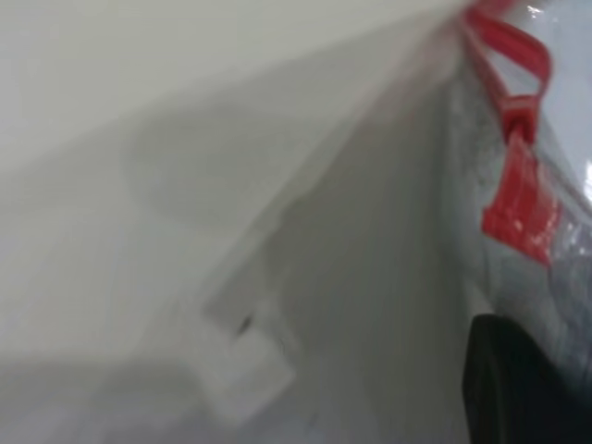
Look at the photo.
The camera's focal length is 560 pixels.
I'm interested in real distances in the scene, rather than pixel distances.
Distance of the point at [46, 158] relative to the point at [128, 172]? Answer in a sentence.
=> The straight-line distance between the point at [128, 172] and the point at [46, 158] is 0.019 meters.
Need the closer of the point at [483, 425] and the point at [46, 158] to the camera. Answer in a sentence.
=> Of the point at [483, 425] and the point at [46, 158], the one in front from the camera's view is the point at [483, 425].
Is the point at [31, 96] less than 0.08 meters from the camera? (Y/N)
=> N
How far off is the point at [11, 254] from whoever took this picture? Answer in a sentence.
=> In camera coordinates, the point at [11, 254] has a depth of 0.130 meters.
